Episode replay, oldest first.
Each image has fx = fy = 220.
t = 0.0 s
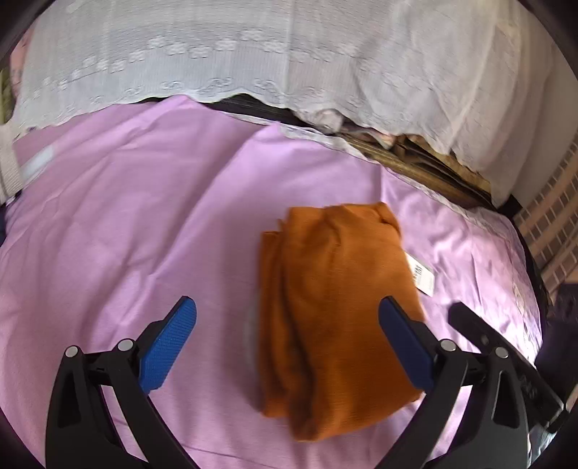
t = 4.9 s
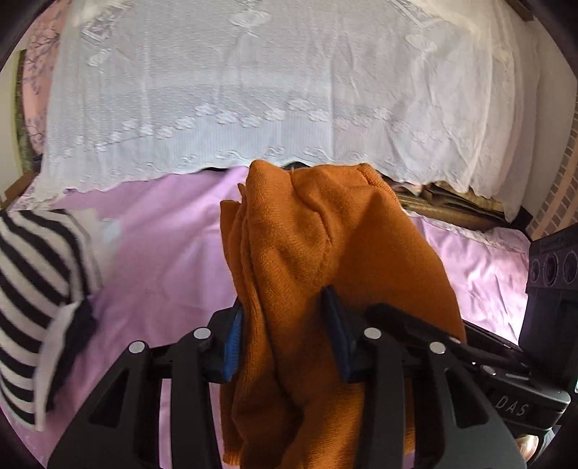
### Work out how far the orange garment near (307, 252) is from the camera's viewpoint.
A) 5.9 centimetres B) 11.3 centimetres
B)

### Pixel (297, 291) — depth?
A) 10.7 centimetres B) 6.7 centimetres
A)

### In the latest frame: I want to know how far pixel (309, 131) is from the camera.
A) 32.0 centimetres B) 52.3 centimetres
B)

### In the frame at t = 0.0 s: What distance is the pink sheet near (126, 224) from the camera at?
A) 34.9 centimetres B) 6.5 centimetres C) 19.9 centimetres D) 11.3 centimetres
C)

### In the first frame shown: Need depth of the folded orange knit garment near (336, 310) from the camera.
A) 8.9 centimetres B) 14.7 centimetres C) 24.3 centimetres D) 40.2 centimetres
B)

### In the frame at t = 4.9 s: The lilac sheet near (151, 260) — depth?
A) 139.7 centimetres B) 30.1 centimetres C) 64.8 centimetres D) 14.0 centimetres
B)

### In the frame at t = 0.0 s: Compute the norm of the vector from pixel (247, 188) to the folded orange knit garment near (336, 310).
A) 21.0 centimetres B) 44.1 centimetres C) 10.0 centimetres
A)

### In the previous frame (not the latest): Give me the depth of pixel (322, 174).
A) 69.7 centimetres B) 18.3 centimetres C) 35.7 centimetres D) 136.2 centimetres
C)

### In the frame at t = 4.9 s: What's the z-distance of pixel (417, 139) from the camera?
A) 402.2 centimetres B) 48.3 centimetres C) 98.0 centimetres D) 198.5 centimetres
B)

